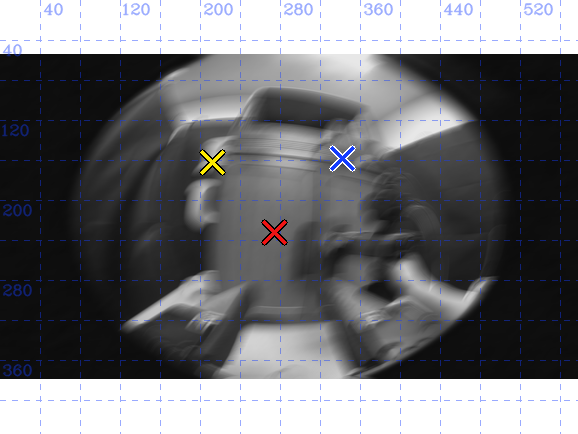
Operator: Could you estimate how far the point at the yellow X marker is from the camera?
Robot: 78.1 cm
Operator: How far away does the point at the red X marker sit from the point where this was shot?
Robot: 34.9 cm
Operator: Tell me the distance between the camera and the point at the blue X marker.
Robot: 39.8 cm
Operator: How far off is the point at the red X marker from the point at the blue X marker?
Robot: 33.0 cm
